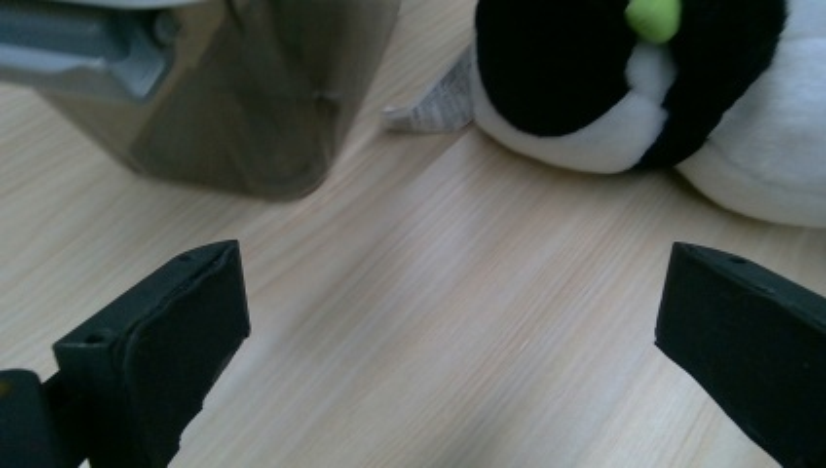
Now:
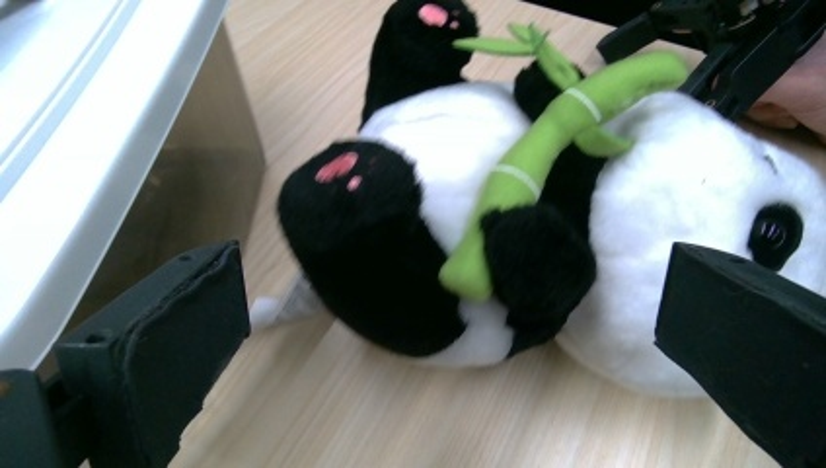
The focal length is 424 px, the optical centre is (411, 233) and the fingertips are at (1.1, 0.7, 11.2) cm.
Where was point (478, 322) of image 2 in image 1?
[641, 87]
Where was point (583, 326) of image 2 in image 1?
[740, 124]
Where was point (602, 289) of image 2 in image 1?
[775, 76]
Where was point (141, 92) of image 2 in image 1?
out of view
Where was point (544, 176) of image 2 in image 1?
out of view
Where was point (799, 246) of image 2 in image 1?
out of view
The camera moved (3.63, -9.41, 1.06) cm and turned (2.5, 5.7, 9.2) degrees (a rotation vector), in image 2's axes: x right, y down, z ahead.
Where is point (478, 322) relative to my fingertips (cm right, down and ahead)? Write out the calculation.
Same point in image 1: (641, 87)
Lens distortion: small
With the camera's turn undone = (641, 87) rotated by (-2.5, -5.7, -9.2) degrees = (563, 84)
Shift in y = 84 − 322 = -238 px
Pixels from centre = 84 − 233 = -149 px
Depth = (focal length × move down − pixels from centre × move ahead) / shift = (424 × (-9.41) − (-149) × 1.06) / (-238) = (-3989.84 − (-157.94)) / (-238) = -3831.9 / (-238) = 16.1 cm
Right of the camera = (x − centre x) × depth / focal length = (478 − 411) × 16.1 / 424 = 2.5 cm
Down from the camera = (y − centre y) × depth / focal length = (322 − 233) × 16.1 / 424 = 3.4 cm
From the fingertips = (right, down, depth) − fingertips = (2.5, 3.4, 16.1) − (1.1, 0.7, 11.2) = (1.4, 2.7, 4.9) cm
Is that point where the fingertips would close? no
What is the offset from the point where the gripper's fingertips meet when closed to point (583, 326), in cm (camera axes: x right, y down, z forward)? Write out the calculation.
Same point in image 1: (740, 124)
Lens distortion: small
With the camera's turn undone = (740, 124) rotated by (-2.5, -5.7, -9.2) degrees = (656, 106)
Shift in y = 106 − 326 = -220 px
Pixels from centre = 106 − 233 = -127 px
Depth = (focal length × move down − pixels from centre × move ahead) / shift = (424 × (-9.41) − (-127) × 1.06) / (-220) = (-3989.84 − (-134.62)) / (-220) = -3855.22 / (-220) = 17.5 cm
Right of the camera = (x − centre x) × depth / focal length = (583 − 411) × 17.5 / 424 = 7.1 cm
Down from the camera = (y − centre y) × depth / focal length = (326 − 233) × 17.5 / 424 = 3.8 cm
From the fingertips = (right, down, depth) − fingertips = (7.1, 3.8, 17.5) − (1.1, 0.7, 11.2) = (6.0, 3.1, 6.3) cm
Is that point where the fingertips would close? no
